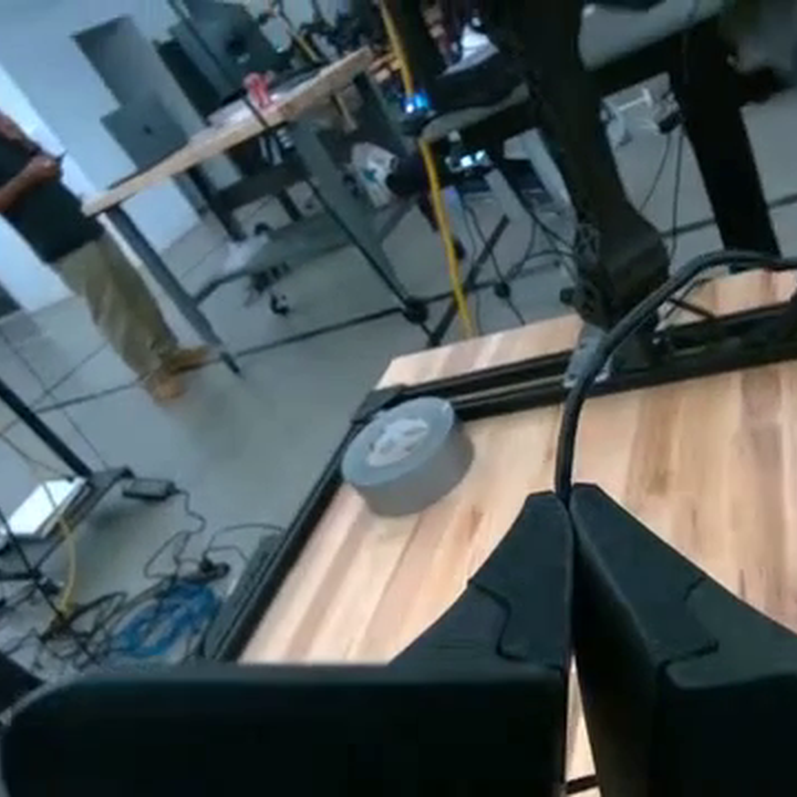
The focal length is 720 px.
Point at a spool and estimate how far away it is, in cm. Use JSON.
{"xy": [408, 457], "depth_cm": 73.7}
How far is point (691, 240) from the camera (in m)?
2.498
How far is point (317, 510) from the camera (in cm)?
81.2
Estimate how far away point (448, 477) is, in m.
0.738
